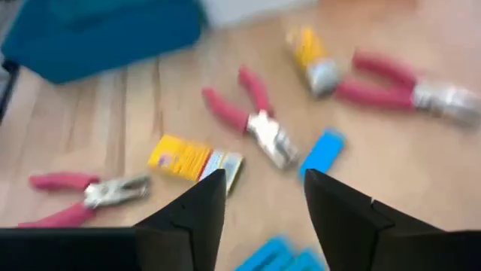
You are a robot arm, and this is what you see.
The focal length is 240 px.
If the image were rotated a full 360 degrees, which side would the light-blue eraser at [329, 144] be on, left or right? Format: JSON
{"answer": "right"}

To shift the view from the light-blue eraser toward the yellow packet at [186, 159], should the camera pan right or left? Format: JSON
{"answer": "left"}

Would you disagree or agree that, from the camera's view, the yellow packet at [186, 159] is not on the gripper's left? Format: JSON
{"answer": "disagree"}

